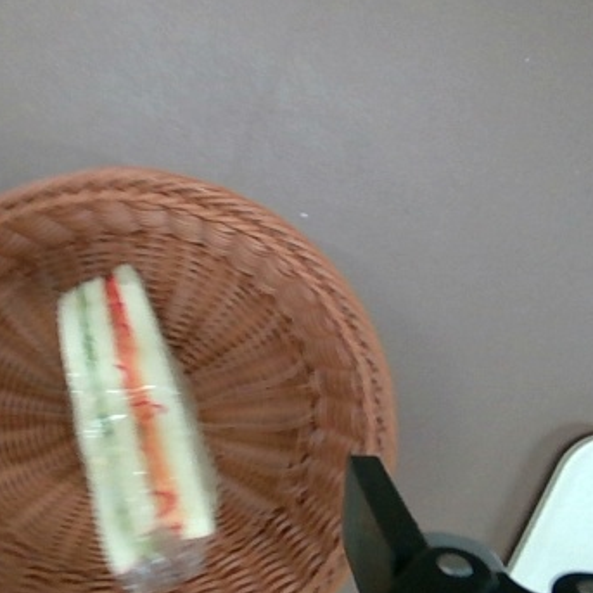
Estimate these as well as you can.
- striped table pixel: Not found
- can see the sandwich: YES
- basket (x, y): x=284, y=346
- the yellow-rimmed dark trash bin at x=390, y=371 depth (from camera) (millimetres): Not found
